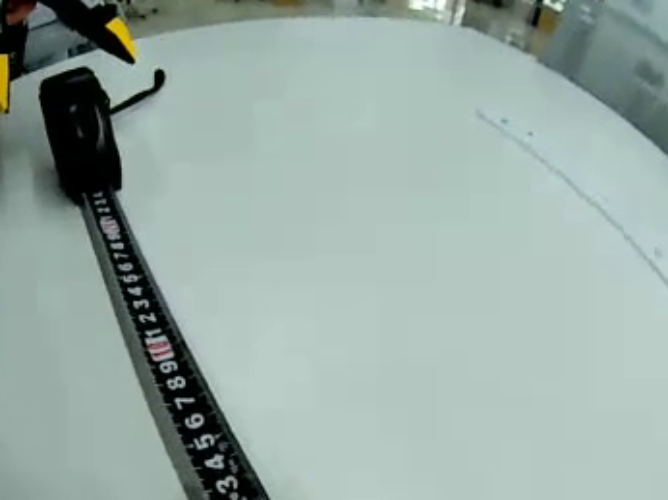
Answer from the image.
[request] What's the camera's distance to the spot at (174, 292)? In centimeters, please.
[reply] 20.7 centimeters.
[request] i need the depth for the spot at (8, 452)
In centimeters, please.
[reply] 12.7 centimeters.
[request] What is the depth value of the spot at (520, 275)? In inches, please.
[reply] 9.6 inches.
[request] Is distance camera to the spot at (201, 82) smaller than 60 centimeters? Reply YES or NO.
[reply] YES.
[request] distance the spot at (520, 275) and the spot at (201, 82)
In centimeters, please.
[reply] 36.8 centimeters.
